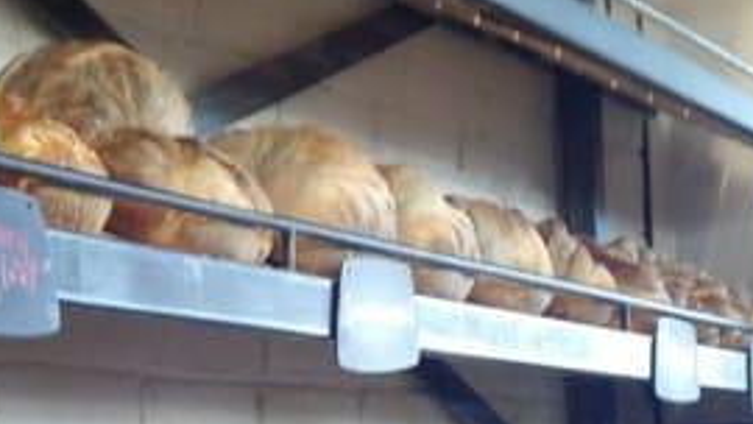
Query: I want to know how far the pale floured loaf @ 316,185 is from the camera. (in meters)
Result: Depth: 2.738 m.
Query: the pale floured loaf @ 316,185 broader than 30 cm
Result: no
